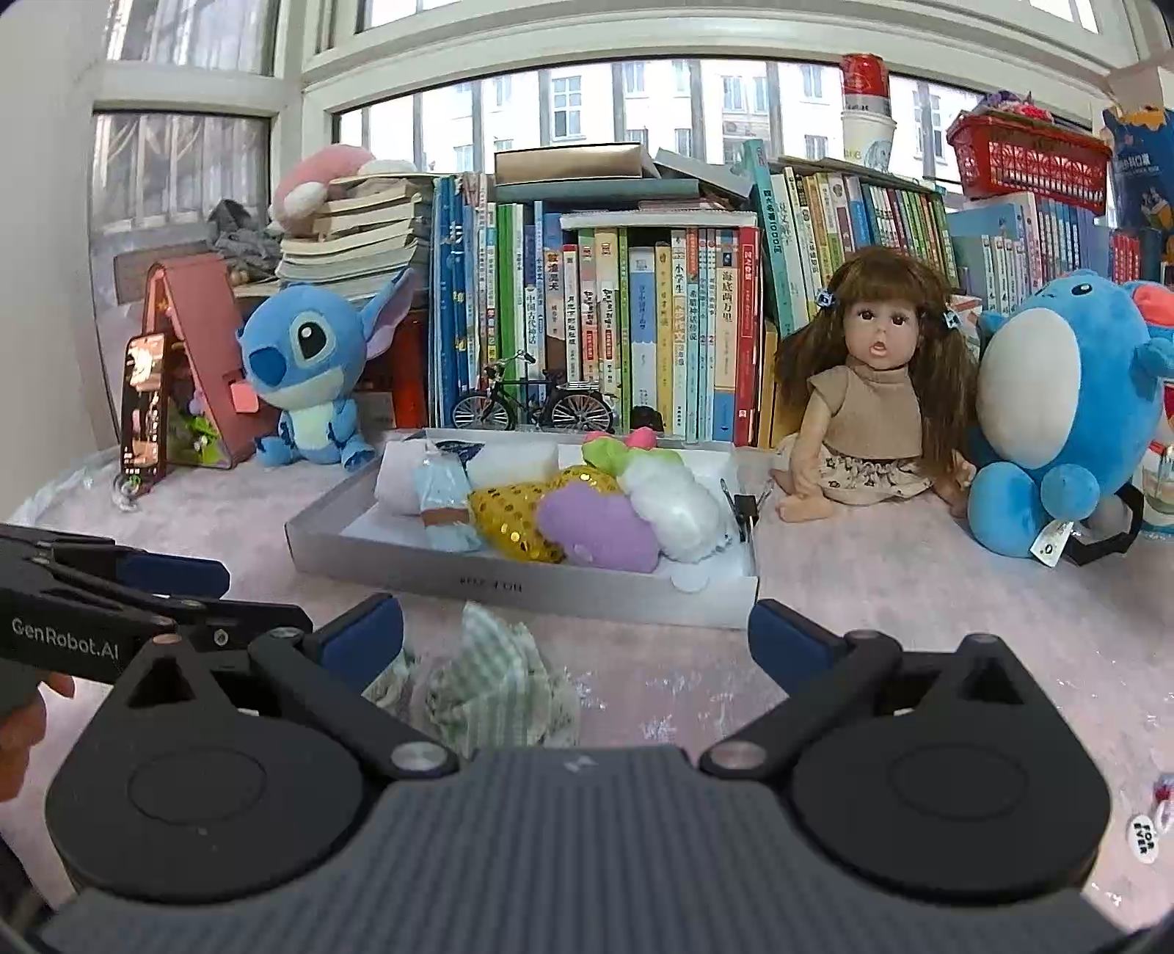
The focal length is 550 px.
Operator: If the arm slides the doll to the left in the image, does that move it away from or toward the blue Stitch plush @ 311,375?
Robot: toward
Operator: If the picture were mirrored vertically, on which side of the purple plush @ 599,525 would the doll show up, right or left?
Robot: right
Operator: If the wrist camera were aimed at the blue Stitch plush @ 311,375, which way should it pan to aim at the purple plush @ 599,525, left or right?
Robot: right
